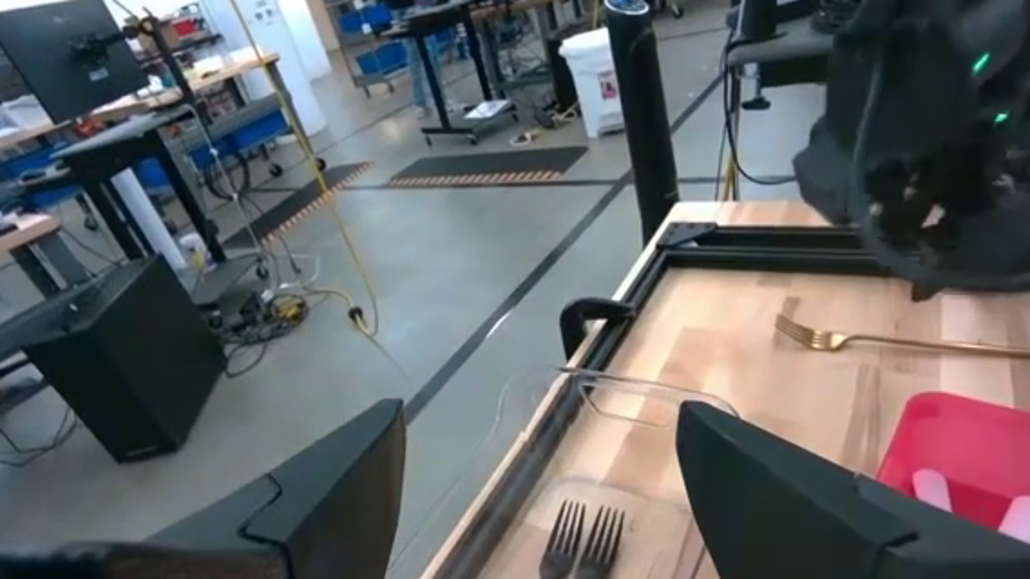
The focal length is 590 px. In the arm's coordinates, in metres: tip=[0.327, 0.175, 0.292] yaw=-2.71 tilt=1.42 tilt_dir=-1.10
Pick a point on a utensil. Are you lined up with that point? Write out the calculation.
Utensil: at (600, 554)
Going straight down, the gripper lands: below the picture
Error right in the picture ≈ -0.006 m
Error up in the picture ≈ 0.195 m
Picture right, in the arm's axes = (cos(yaw), sin(yaw)) = (cos(-2.71), sin(-2.71)) = (-0.908, -0.418)
Picture up, in the arm's axes = (-sin(yaw), cos(yaw)) = (0.418, -0.908)
Move = error right * picture right + error up * picture up = -0.006 * (-0.908, -0.418) + 0.195 * (0.418, -0.908) = (0.087, -0.175) m
Goal = tip + move = (0.327, 0.175) + (0.087, -0.175) = (0.414, 0.000) m
Distance to move = sqrt(0.087^2 + (-0.175)^2) = 0.195 m
Lined up (within 0.02 m)? 0.195 >= 0.02, so no
